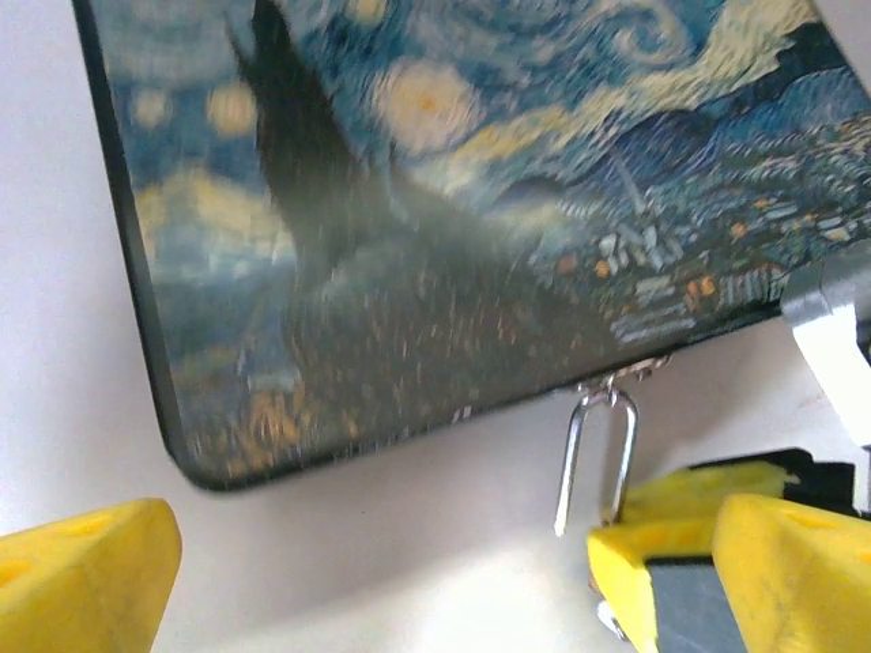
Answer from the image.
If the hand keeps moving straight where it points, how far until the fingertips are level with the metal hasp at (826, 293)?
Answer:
About 39 mm.
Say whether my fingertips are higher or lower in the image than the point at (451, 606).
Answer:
Higher.
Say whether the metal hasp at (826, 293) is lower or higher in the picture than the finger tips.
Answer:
Higher.
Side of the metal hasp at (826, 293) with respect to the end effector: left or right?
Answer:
right
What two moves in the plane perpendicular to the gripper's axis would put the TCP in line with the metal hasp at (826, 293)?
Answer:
84 mm to the right / 28 mm up.
